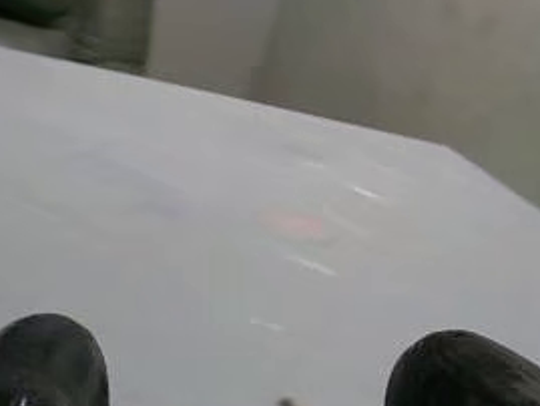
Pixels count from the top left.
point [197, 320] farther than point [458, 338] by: 0.303 m
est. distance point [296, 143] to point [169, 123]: 0.137 m
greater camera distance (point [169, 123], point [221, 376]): point [169, 123]
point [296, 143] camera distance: 0.845 m
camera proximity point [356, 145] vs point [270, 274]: point [270, 274]
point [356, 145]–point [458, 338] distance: 0.817 m
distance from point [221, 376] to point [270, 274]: 0.143 m
